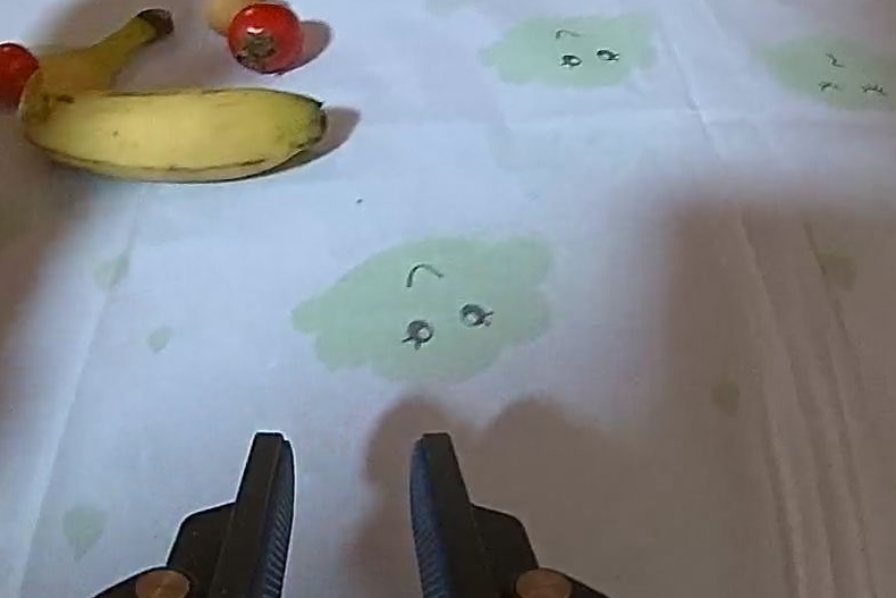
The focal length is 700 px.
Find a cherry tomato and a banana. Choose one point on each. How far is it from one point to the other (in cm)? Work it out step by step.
Cherry tomato: at (267, 31), depth ≈ 24.0 cm
Banana: at (128, 134), depth ≈ 20.6 cm
Gap in the image plane ≈ 5.8 cm
Depth gap = 24.0 − 20.6 = 3.4 cm
Straight-line distance = √(gap in the image plane² + depth gap²) = √(5.8² + 3.4²) = 6.7 cm
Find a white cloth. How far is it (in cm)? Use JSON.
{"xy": [847, 308], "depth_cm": 15.6}
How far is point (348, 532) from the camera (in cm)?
14.6
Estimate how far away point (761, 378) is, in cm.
15.0
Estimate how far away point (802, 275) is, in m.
0.165
